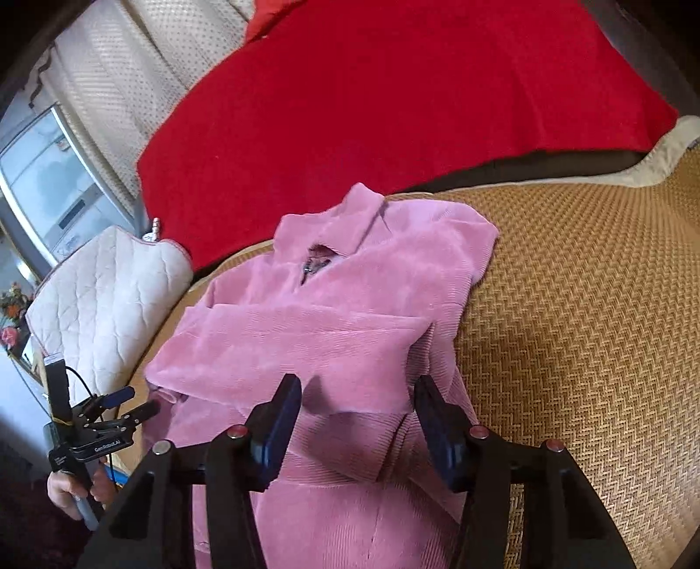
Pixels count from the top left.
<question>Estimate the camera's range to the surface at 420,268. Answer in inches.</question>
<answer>around 7.4 in</answer>
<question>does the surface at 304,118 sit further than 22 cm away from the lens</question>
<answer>yes</answer>
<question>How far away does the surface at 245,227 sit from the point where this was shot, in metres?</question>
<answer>around 0.461 m</answer>
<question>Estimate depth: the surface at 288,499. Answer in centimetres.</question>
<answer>around 13.1 cm</answer>
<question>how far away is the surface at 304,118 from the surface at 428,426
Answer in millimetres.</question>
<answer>around 446 mm</answer>
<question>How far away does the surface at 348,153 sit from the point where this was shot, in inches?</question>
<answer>around 13.6 in</answer>
